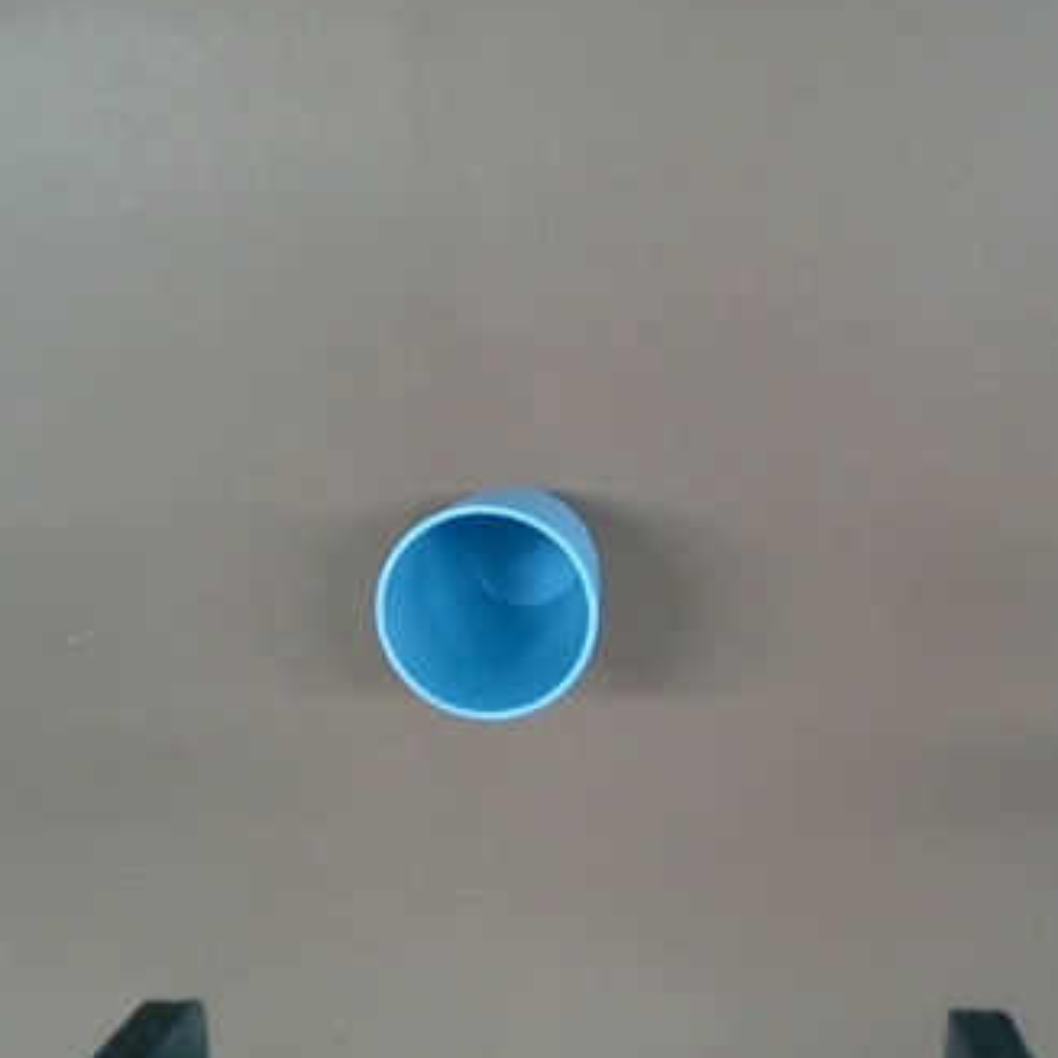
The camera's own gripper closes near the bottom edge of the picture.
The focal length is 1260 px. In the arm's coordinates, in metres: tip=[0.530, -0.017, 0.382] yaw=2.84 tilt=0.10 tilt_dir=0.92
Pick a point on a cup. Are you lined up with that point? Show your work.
Cup: pixel (486, 593)
Going straight down, the gripper lands at: (668, 536)
Offset right in the image ≈ -0.077 m
Offset up in the image ≈ -0.022 m
Image right, in the arm's axes = (cos(yaw), sin(yaw)) = (cos(2.84), sin(2.84)) = (-0.955, 0.297)
Image up, in the arm's axes = (-sin(yaw), cos(yaw)) = (-0.297, -0.955)
Move = offset right × image right + offset up × image up = -0.077 × (-0.955, 0.297) + (-0.022) × (-0.297, -0.955) = (0.080, -0.002) m
Target = tip + move = (0.530, -0.017) + (0.080, -0.002) = (0.610, -0.019) m
Length of the move = √(0.080² + (-0.002)²) = 0.080 m
Lined up (within 0.02 m)? 0.080 ≥ 0.02, so no
